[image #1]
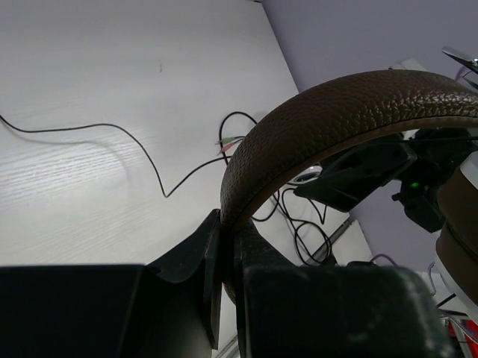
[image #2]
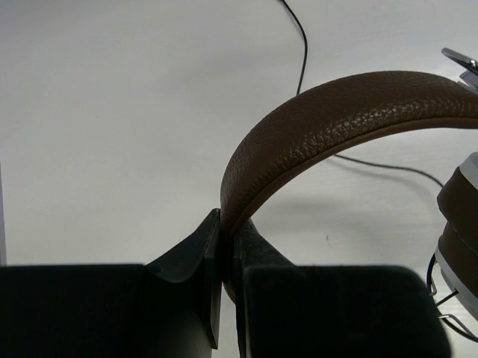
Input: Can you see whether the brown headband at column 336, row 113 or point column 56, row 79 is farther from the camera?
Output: point column 56, row 79
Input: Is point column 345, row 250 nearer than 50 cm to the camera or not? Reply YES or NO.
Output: YES
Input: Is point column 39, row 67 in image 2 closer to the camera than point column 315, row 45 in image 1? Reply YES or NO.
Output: YES
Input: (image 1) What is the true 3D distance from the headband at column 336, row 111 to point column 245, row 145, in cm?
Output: 3.5
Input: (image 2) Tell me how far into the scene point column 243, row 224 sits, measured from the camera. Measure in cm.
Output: 11.0
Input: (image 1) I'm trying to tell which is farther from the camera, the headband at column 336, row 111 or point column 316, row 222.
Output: point column 316, row 222
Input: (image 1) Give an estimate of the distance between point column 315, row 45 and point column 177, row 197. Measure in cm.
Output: 60.3
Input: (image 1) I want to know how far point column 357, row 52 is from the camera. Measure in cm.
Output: 75.5
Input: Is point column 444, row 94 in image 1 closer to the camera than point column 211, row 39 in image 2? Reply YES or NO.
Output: YES
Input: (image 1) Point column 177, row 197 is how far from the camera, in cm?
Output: 51.6
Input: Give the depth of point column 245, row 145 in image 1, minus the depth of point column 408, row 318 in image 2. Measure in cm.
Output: 8.1
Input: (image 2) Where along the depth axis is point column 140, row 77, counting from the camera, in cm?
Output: 36.2
